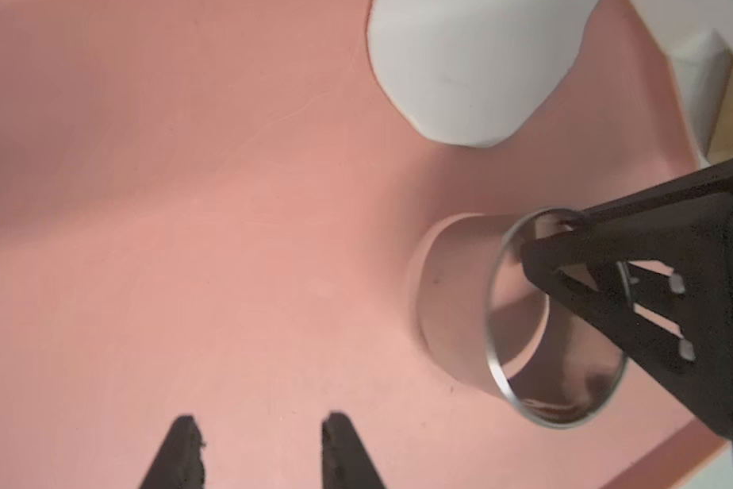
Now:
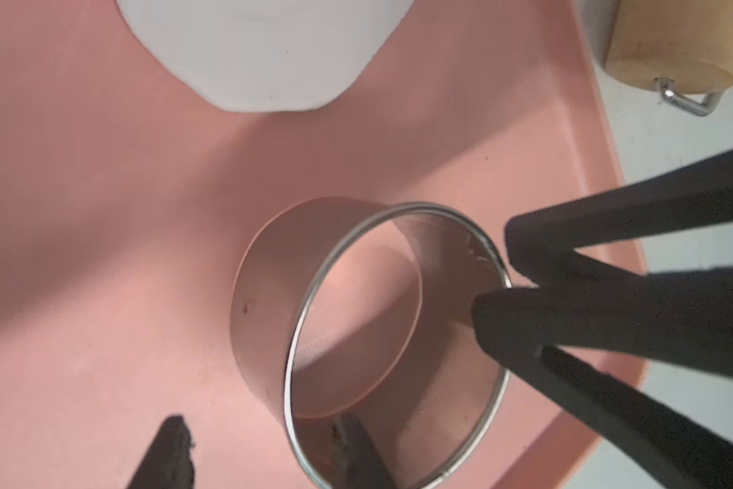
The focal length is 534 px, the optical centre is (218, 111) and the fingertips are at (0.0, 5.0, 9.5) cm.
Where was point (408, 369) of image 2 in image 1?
[551, 334]
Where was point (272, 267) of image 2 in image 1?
[455, 253]
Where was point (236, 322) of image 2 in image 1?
[425, 290]
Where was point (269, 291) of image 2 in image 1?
[456, 267]
